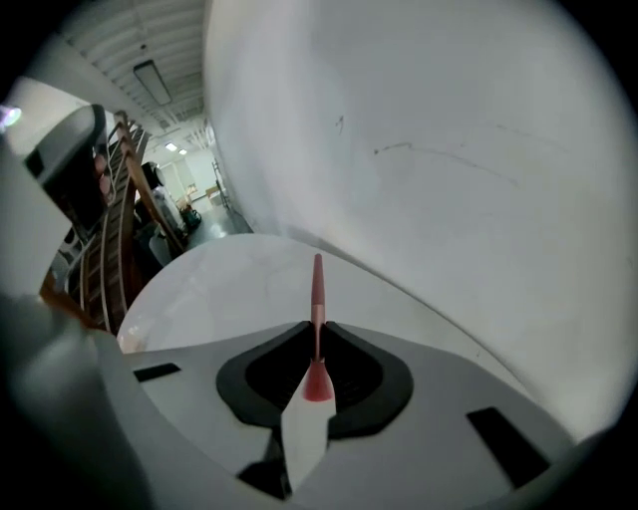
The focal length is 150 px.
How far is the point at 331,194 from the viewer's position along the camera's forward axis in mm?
242

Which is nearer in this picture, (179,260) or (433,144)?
(433,144)

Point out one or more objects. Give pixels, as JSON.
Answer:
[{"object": "pink pencil", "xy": [317, 284]}]

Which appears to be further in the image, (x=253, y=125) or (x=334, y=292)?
(x=253, y=125)

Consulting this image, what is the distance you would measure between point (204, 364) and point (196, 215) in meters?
4.148

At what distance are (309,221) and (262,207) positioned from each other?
516 millimetres

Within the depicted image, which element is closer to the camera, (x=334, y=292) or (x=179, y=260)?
(x=334, y=292)

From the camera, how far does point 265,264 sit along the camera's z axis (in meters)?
0.305

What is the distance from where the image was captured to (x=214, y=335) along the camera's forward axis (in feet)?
0.635

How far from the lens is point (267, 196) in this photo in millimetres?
582

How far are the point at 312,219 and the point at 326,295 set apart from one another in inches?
7.30

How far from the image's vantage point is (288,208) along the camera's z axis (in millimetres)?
439

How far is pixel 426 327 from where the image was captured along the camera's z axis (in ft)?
0.506

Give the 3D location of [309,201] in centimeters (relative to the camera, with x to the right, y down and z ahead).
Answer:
(-1.9, -10.3, 31.4)

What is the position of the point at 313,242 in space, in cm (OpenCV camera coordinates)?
(-1.3, -2.0, 39.5)

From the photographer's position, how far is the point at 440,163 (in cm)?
9.5

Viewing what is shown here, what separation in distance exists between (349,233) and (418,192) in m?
0.135

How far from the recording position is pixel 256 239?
390 mm
